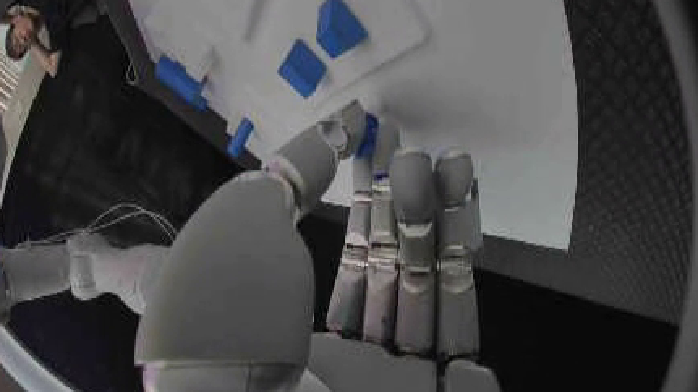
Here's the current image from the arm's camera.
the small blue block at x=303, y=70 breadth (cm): 2
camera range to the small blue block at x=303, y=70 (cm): 11
